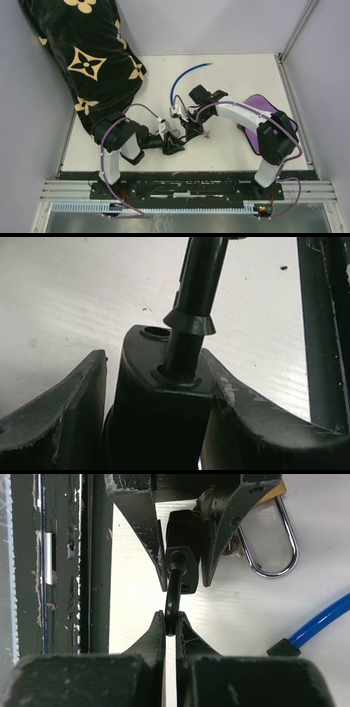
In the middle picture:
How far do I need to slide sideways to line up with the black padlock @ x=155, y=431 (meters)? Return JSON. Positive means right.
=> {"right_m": 0.002}
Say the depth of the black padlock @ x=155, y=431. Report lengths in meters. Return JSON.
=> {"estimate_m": 0.089}
